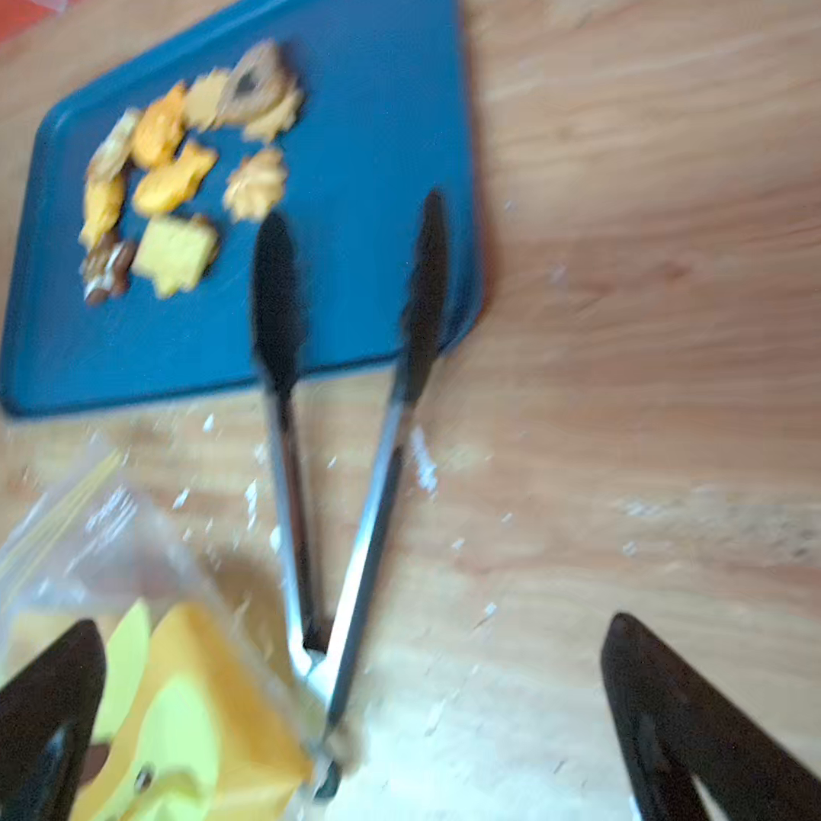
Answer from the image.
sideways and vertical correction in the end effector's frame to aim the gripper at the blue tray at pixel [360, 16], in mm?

left: 1 mm; up: 121 mm

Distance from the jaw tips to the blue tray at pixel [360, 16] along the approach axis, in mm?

323 mm

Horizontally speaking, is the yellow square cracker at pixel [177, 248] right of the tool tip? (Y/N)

N

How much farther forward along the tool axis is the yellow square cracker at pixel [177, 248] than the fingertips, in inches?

10.5 in

